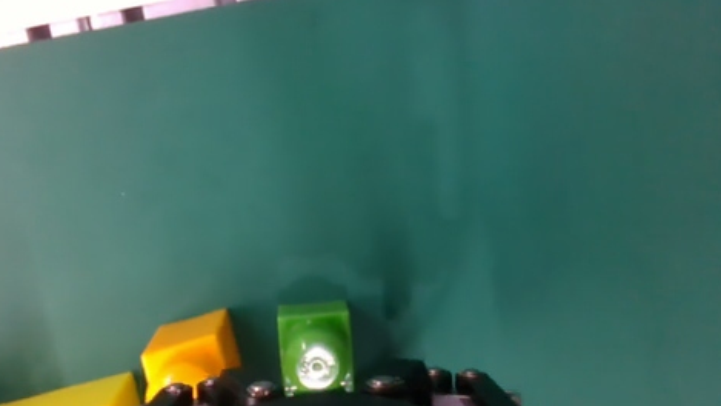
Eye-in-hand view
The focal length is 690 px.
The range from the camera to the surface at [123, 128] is 11.7 inches.
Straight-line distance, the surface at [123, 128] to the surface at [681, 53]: 9.8 inches.
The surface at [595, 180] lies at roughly 12.6 inches from the camera.
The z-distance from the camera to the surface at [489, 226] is 12.5 inches.
